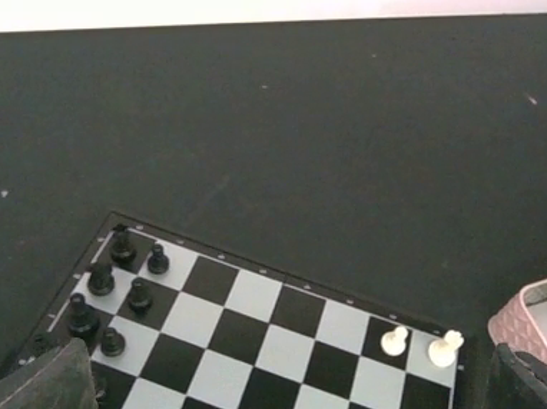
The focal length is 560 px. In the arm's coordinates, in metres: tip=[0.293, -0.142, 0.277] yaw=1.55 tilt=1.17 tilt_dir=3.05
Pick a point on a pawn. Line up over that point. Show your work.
Pawn: pixel (444, 348)
Going straight down, the gripper lands: below the picture
Gap right in the picture ≈ 0.141 m
Gap up in the picture ≈ 0.126 m
Picture right, in the arm's axes = (cos(yaw), sin(yaw)) = (cos(1.55), sin(1.55)) = (0.021, 1.000)
Picture up, in the arm's axes = (-sin(yaw), cos(yaw)) = (-1.000, 0.021)
Move = gap right × picture right + gap up × picture up = 0.141 × (0.021, 1.000) + 0.126 × (-1.000, 0.021) = (-0.123, 0.144) m
New position = tip + move = (0.293, -0.142) + (-0.123, 0.144) = (0.170, 0.002) m
Length of the move = √((-0.123)² + 0.144²) = 0.189 m
Lined up before the move (within 0.02 m)? 0.189 ≥ 0.02, so no
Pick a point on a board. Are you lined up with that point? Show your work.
Board: pixel (255, 405)
Going straight down, the gripper lands: below the picture
Gap right in the picture ≈ 0.018 m
Gap up in the picture ≈ 0.084 m
Picture right, in the arm's axes = (cos(yaw), sin(yaw)) = (cos(1.55), sin(1.55)) = (0.021, 1.000)
Picture up, in the arm's axes = (-sin(yaw), cos(yaw)) = (-1.000, 0.021)
Move = gap right × picture right + gap up × picture up = 0.018 × (0.021, 1.000) + 0.084 × (-1.000, 0.021) = (-0.084, 0.020) m
New position = tip + move = (0.293, -0.142) + (-0.084, 0.020) = (0.209, -0.122) m
Length of the move = √((-0.084)² + 0.020²) = 0.086 m
Lined up (within 0.02 m)? 0.086 ≥ 0.02, so no
